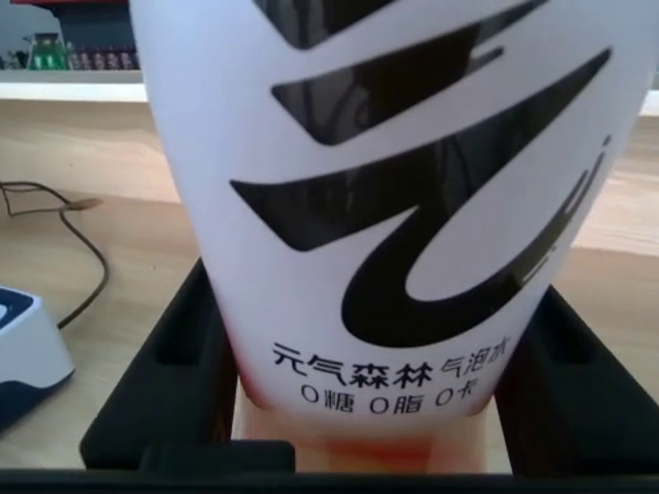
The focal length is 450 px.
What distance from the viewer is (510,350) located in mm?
81

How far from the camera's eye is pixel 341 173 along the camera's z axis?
0.052 metres

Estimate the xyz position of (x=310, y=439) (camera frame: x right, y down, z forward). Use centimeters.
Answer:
(-0.4, 3.8, 8.8)

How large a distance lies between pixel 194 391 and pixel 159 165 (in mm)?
569

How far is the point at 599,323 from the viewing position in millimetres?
387

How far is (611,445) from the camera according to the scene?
0.219ft

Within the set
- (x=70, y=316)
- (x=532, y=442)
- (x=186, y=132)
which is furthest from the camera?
(x=70, y=316)

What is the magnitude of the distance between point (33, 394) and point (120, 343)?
8.1cm

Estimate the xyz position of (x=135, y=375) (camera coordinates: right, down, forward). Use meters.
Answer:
(-0.034, 0.023, 0.079)

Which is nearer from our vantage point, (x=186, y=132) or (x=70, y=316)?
(x=186, y=132)

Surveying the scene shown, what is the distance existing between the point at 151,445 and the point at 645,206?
0.485 metres

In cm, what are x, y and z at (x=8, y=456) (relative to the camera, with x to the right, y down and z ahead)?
(-19.5, 12.8, 26.9)

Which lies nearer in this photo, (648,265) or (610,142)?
(610,142)

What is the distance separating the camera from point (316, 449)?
8.9cm

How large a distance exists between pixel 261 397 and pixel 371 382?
0.026 m

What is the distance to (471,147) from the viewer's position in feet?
0.164

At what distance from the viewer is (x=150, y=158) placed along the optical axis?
0.587 metres

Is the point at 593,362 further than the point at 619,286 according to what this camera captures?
No

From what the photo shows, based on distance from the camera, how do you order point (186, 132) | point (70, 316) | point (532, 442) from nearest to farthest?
point (186, 132) < point (532, 442) < point (70, 316)

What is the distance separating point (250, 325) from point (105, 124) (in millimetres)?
607

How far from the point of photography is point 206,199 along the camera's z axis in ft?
0.200

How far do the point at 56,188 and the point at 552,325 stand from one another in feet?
2.452

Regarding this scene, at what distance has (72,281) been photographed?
457 mm
